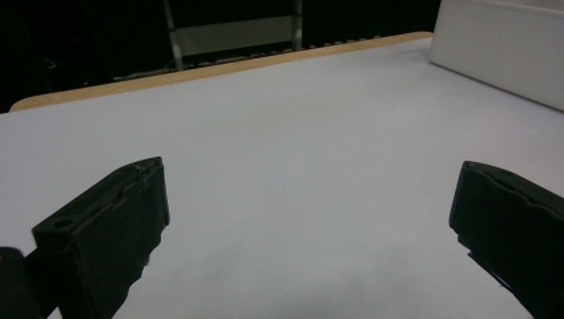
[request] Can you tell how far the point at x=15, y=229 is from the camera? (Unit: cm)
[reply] Looks like 19.5 cm.
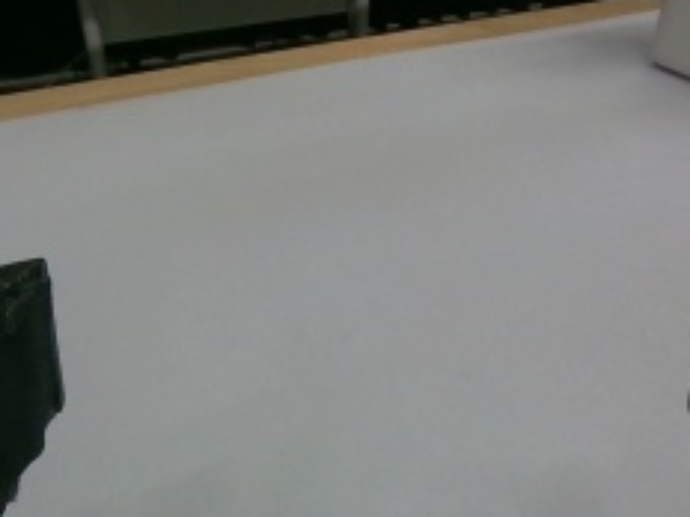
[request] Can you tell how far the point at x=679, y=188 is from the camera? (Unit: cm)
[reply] Looks like 32.6 cm.
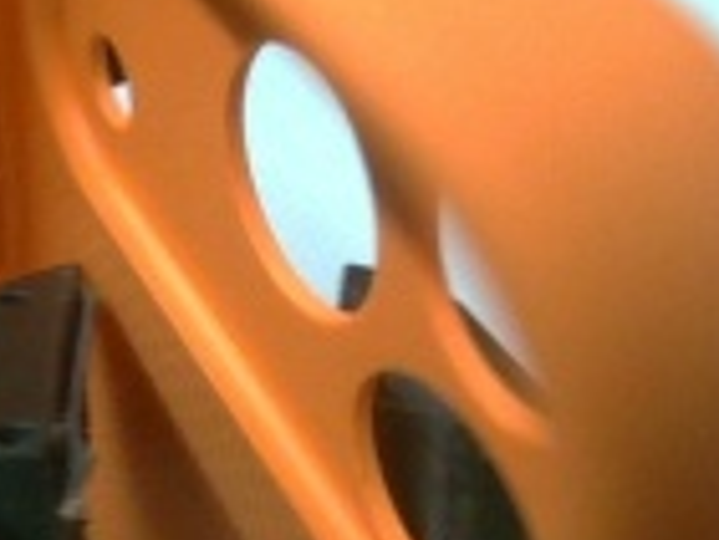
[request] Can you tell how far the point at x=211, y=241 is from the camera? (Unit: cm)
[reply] Looks like 7.8 cm.
